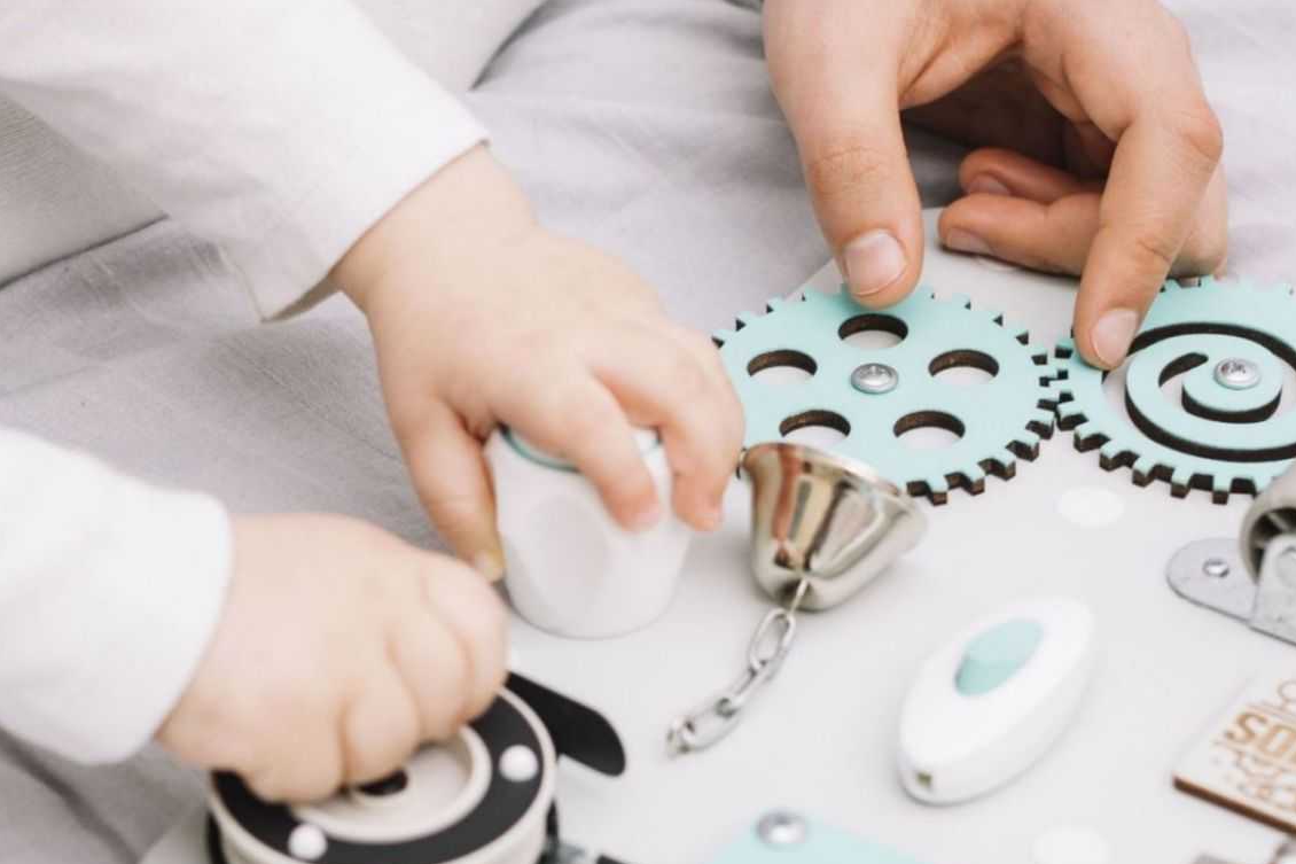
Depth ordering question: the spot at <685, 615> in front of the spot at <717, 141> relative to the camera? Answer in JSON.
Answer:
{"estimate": true}
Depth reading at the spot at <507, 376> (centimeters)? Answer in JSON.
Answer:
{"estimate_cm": 67.0}
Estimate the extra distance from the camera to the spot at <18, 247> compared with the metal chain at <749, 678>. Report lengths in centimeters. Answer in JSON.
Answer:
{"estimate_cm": 11.3}
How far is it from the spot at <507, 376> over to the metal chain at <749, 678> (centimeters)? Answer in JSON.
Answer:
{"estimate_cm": 6.9}
